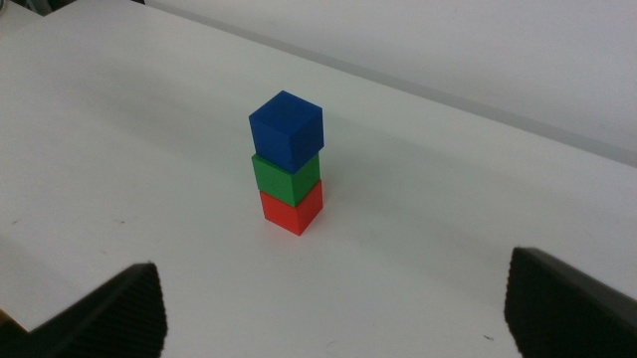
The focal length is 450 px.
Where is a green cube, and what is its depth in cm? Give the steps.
Pixel: (286, 185)
Edge pixels: (257, 180), (318, 180)
Size in the image = 318 - 257 = 61 px
True size ≈ 6.4 cm
Depth = focal length · true size / size in the image = 450 · 6.4 / 61 = 47.2 cm
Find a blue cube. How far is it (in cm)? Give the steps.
Pixel: (286, 122)
Edge pixels: (259, 155), (316, 106)
Size in the image = √((316 - 259)² + (155 - 106)²) = 75 px
True size ≈ 7.4 cm
Depth = focal length · true size / size in the image = 450 · 7.4 / 75 = 44.4 cm
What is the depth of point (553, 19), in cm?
57.0
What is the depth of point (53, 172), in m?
0.581
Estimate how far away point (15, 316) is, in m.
0.447
